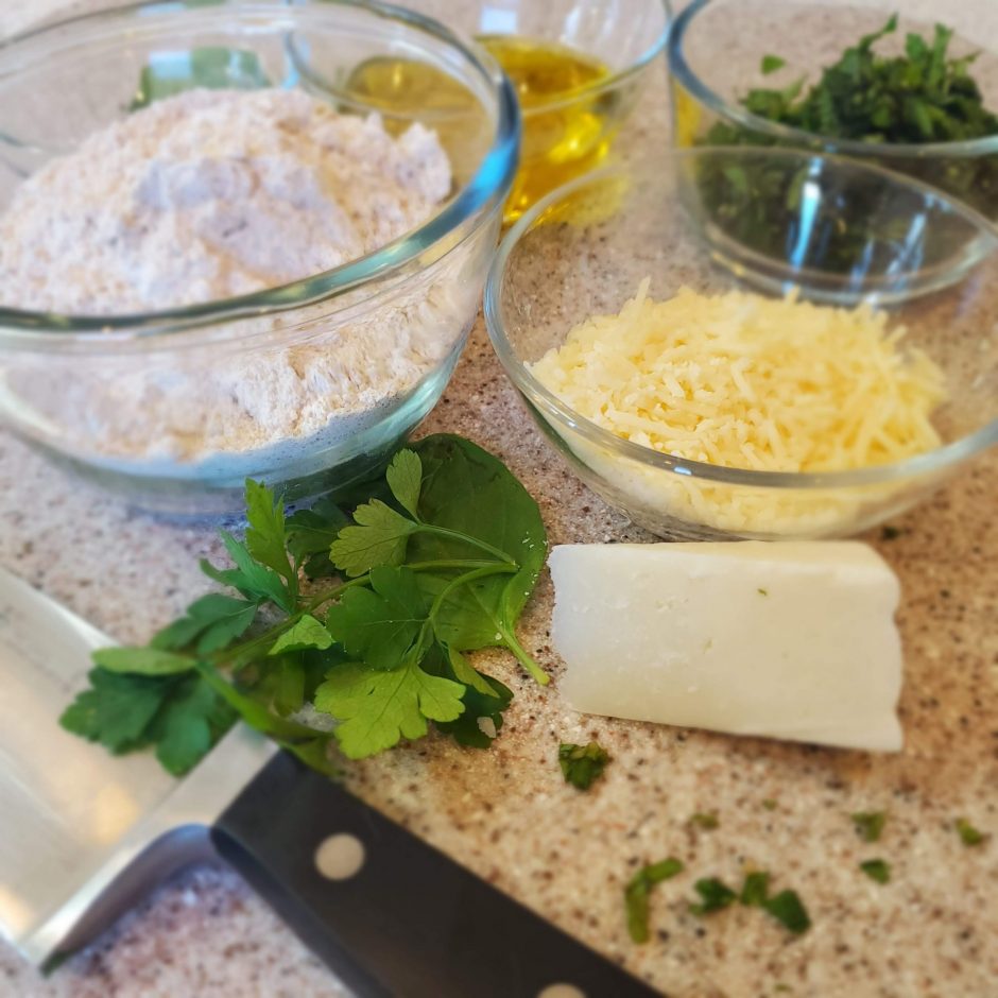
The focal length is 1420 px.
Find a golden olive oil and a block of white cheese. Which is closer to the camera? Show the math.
Golden olive oil: pixel (538, 92), depth ≈ 50.5 cm
Block of white cheese: pixel (735, 637), depth ≈ 32.9 cm
Comparison: 32.9 < 50.5
Answer: block of white cheese
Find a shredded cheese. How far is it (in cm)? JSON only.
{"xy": [747, 398], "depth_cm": 36.8}
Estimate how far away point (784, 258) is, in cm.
46.1
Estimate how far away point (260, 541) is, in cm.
33.8
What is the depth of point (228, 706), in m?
0.320
